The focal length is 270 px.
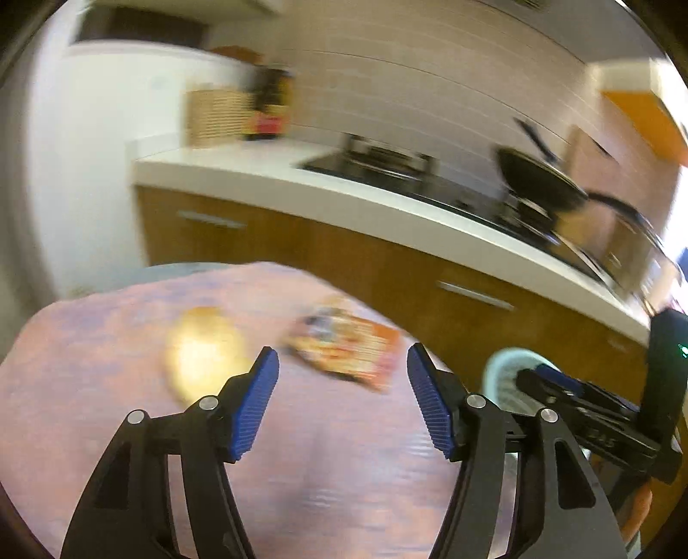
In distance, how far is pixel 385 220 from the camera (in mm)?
359

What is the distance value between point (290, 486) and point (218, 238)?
0.418 m

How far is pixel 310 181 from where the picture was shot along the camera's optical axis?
36.8cm

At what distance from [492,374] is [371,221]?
30.4 cm

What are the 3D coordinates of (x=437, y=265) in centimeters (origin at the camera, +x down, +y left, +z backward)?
(-2.9, -14.4, -39.1)

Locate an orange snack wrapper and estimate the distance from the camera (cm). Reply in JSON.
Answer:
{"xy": [344, 348], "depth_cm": 24.8}

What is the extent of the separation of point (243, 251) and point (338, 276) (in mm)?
177

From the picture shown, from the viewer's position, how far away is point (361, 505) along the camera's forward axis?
0.477 feet

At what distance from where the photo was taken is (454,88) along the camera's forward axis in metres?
0.643

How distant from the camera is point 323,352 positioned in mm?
238

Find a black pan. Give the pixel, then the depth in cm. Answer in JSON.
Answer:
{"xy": [538, 185], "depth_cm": 46.1}

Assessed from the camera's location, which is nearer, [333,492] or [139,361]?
[333,492]

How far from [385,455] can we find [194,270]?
0.304 meters

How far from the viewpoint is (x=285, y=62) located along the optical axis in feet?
2.236

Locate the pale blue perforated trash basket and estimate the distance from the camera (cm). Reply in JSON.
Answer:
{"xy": [508, 374], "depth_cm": 43.1}

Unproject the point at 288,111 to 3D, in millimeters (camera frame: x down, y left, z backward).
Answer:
(-623, 200, -790)

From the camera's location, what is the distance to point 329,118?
0.789 meters

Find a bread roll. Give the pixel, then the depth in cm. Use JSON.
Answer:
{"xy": [202, 357], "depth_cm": 19.3}

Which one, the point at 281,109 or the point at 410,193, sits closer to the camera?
the point at 410,193

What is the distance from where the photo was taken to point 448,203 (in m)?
0.420

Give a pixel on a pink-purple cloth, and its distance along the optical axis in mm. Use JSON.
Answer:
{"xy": [301, 473], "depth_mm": 159}
